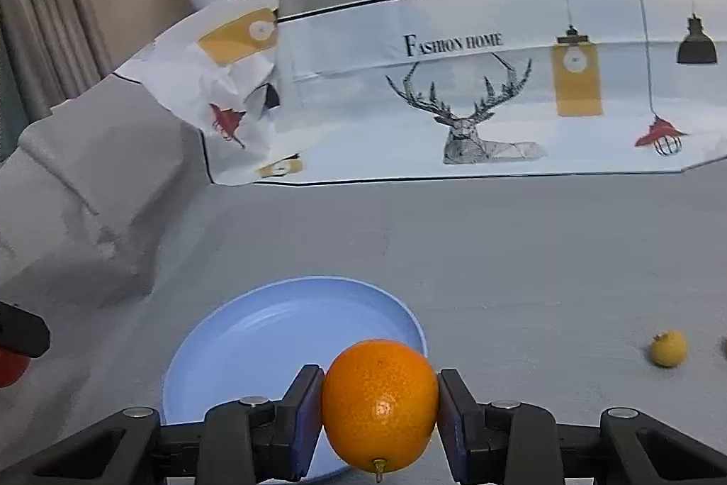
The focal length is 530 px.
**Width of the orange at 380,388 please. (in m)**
approximately 0.029 m

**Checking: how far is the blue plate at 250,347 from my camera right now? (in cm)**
approximately 40.8 cm

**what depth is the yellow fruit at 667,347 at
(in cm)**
approximately 32.5 cm

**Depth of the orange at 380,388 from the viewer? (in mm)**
approximately 121 mm

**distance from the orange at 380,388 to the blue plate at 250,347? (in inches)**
approximately 12.1 in

